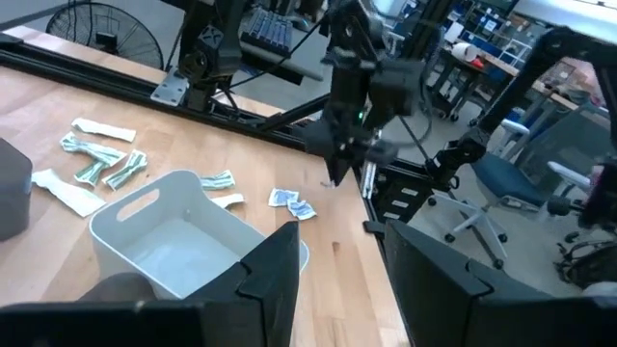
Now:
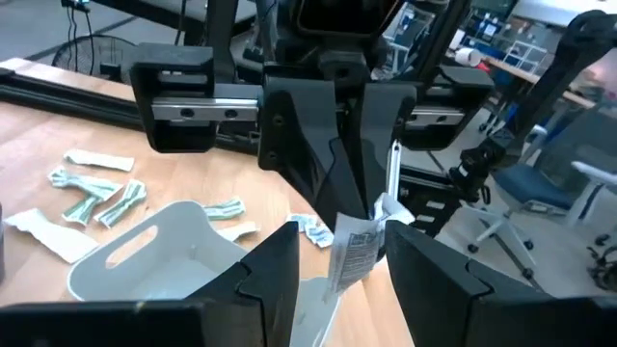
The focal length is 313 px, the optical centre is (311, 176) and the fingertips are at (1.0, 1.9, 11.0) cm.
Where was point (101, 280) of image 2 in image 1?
[113, 231]
